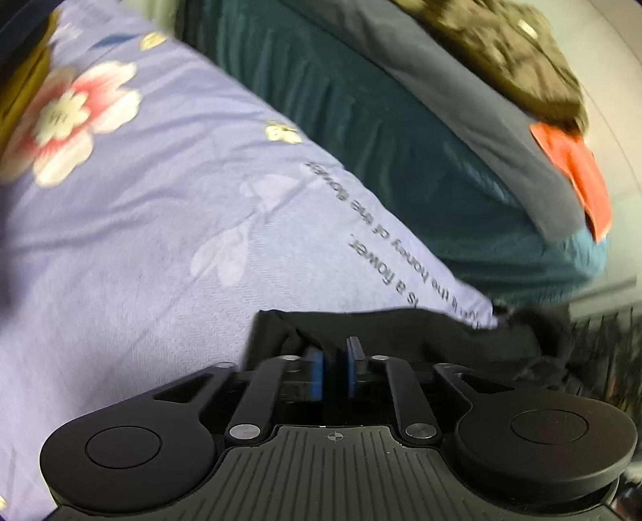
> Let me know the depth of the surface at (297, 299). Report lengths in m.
Somewhere near 0.204m.
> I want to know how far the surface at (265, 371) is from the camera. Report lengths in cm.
Looks like 9.1cm.
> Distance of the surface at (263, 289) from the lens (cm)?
Estimated at 19.5cm.
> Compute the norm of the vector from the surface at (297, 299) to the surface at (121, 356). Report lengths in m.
roughly 0.122m
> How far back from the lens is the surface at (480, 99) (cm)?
Its depth is about 42.9cm.
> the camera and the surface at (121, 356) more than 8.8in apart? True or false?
False.
